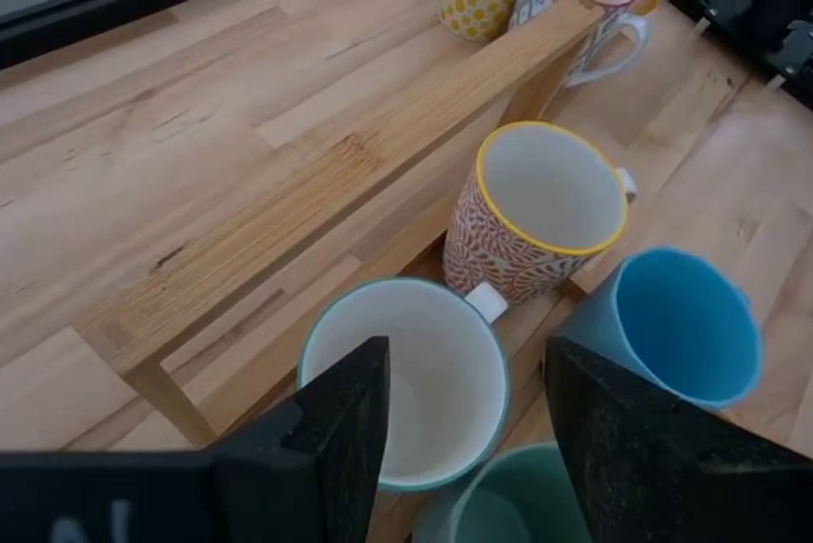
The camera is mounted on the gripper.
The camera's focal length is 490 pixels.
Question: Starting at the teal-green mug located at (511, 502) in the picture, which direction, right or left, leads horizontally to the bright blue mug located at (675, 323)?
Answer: Right.

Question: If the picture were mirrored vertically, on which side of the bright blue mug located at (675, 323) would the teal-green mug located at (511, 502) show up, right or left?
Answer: Left.

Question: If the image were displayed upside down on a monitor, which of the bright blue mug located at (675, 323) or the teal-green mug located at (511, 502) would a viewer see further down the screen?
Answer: The bright blue mug.

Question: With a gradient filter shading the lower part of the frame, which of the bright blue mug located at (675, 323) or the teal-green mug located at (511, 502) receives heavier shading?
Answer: The teal-green mug.

